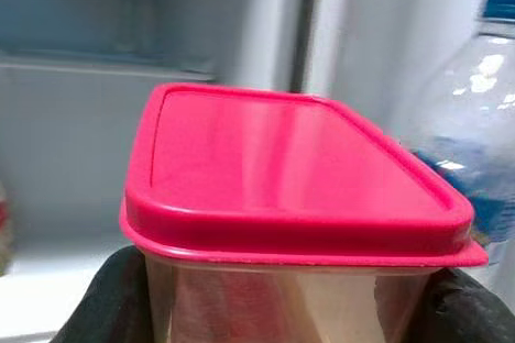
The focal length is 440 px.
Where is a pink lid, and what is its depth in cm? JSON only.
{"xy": [199, 188], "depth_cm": 7.3}
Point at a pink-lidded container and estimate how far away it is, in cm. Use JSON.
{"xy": [292, 232], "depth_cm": 6.6}
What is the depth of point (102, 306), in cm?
7.1
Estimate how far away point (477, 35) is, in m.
0.21
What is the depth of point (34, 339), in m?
0.36
